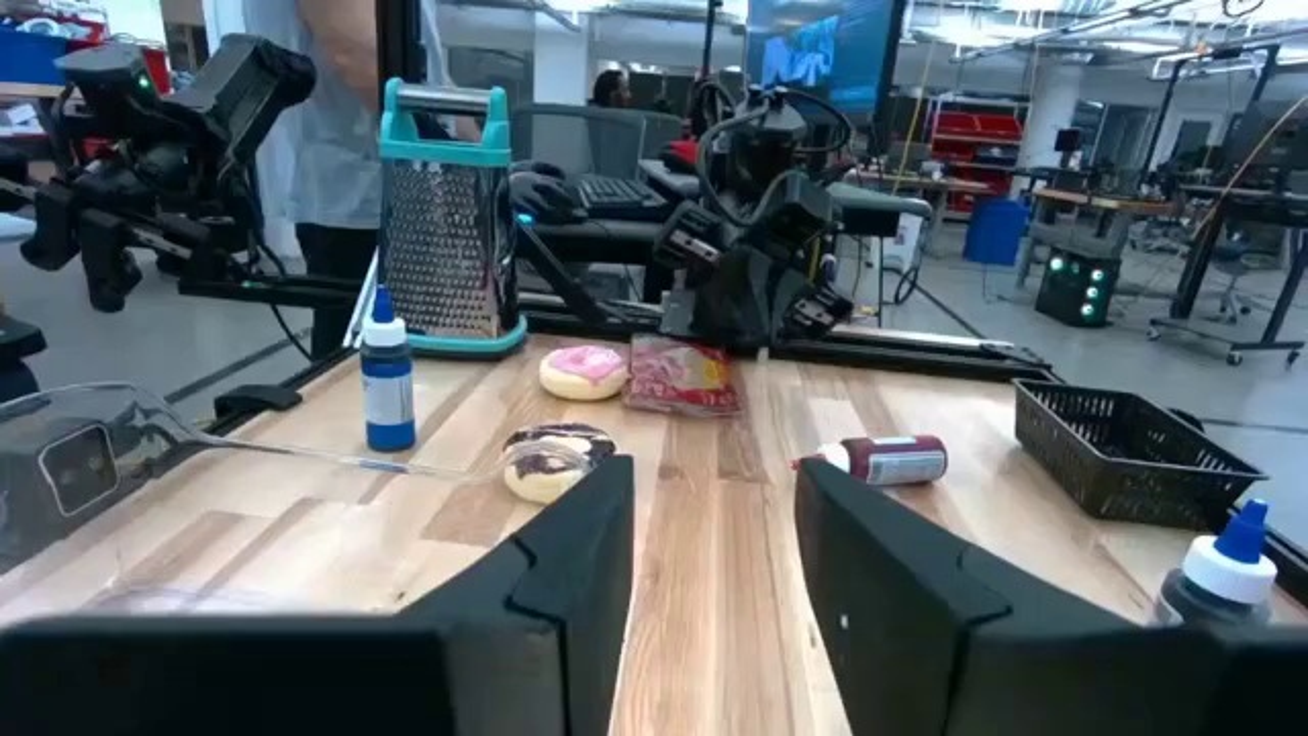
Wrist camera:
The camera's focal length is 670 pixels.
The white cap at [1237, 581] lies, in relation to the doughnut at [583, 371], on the right side of it in the image.
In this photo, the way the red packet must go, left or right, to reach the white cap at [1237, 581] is right.
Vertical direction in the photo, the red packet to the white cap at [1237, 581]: down.
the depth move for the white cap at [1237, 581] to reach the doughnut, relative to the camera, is farther
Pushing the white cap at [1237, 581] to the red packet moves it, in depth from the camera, farther
